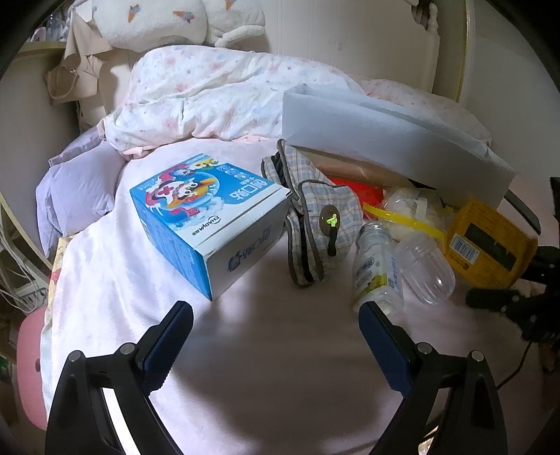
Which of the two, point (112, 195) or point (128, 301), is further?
point (112, 195)

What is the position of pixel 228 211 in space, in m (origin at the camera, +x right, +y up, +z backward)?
(-0.030, 0.020, -0.132)

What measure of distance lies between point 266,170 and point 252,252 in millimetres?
81

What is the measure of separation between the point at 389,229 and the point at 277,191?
115 mm

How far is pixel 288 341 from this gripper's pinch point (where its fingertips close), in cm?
3.5

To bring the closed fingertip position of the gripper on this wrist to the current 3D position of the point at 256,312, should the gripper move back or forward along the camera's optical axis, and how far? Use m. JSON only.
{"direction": "forward", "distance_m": 0.021}

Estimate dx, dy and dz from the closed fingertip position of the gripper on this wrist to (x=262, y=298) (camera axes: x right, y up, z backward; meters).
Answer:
(-0.010, -0.007, -0.029)

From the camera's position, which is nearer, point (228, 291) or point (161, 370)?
point (161, 370)

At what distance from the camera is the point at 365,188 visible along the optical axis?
0.24 metres

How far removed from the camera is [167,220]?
0.12 meters

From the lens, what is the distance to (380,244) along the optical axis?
0.513 feet

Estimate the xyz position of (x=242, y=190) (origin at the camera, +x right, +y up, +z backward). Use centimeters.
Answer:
(-2.4, 3.7, -14.8)

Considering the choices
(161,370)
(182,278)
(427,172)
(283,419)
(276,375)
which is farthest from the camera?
(427,172)

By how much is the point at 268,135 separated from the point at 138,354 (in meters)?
0.36

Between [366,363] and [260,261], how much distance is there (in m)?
0.12

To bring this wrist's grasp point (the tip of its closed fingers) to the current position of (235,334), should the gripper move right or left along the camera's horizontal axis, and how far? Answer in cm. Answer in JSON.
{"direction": "left", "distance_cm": 2.9}

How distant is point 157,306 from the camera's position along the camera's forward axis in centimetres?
14.9

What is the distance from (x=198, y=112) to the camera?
0.974ft

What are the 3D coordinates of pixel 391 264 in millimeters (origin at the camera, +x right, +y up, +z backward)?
(83, -16, -141)

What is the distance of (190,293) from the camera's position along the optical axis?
15.9 centimetres

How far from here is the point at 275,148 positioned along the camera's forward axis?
0.32 m

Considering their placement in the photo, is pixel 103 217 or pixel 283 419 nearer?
pixel 283 419

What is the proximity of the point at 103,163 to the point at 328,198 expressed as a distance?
0.33 meters

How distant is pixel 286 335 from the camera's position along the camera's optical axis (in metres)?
0.14

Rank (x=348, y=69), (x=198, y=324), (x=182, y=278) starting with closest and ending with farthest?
1. (x=198, y=324)
2. (x=182, y=278)
3. (x=348, y=69)

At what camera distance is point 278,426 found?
0.10m

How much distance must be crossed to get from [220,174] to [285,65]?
1.419 ft
